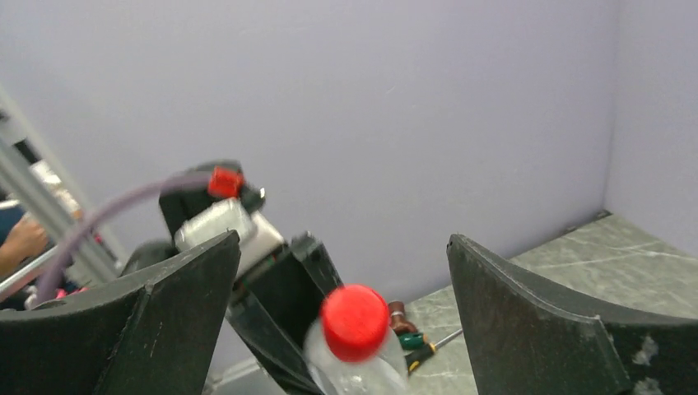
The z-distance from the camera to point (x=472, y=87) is 65.3 centimetres.
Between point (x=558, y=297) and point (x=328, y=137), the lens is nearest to point (x=558, y=297).
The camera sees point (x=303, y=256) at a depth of 24.8 centimetres.
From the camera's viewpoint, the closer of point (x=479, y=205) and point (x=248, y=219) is point (x=248, y=219).
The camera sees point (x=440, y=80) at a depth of 63.3 centimetres.
